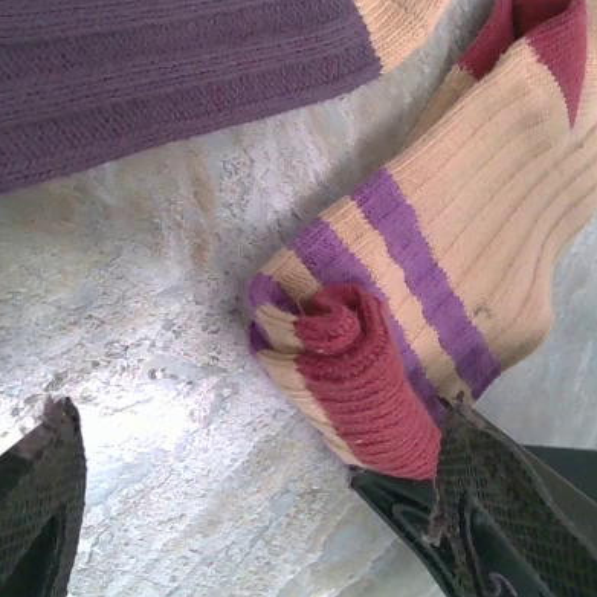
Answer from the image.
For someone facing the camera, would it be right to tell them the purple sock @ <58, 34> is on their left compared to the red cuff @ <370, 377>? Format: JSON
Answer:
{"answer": "no"}
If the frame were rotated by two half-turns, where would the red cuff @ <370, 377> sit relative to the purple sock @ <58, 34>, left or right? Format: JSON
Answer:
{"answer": "right"}
